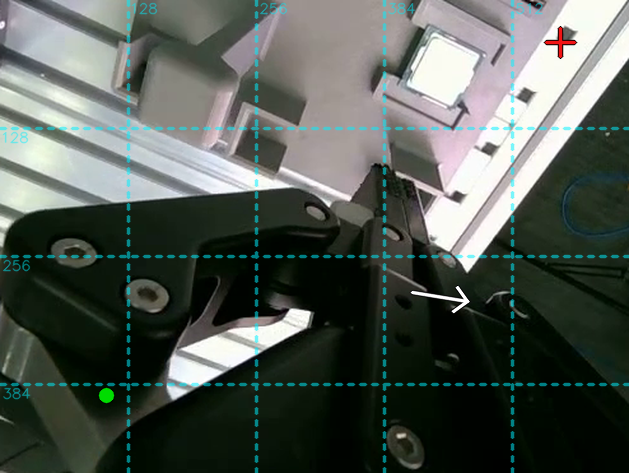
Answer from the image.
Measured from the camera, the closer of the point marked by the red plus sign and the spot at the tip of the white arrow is the spot at the tip of the white arrow.
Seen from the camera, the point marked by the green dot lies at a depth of 72 millimetres.
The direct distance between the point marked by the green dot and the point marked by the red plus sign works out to 306 millimetres.
